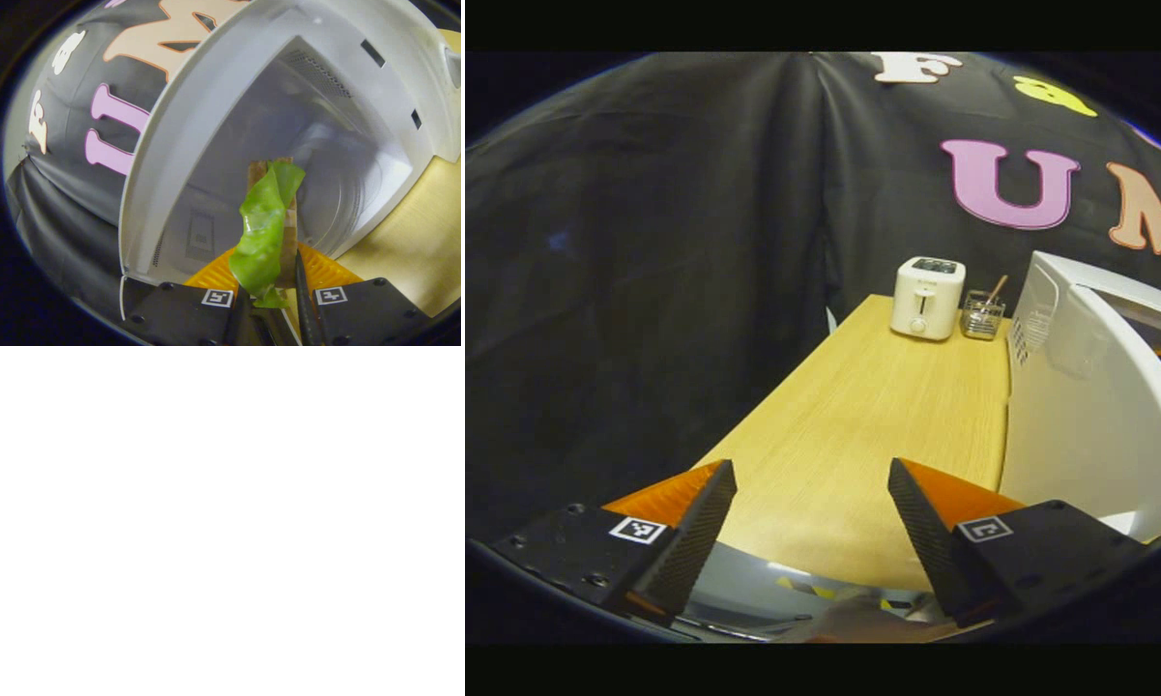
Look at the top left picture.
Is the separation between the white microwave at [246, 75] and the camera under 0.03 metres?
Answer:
no
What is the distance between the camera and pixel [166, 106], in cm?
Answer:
7.0 centimetres
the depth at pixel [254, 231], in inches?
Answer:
3.8 inches
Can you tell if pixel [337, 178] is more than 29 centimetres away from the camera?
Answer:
no
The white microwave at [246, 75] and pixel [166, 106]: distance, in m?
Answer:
0.038 metres
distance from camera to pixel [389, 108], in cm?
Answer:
7.8 centimetres
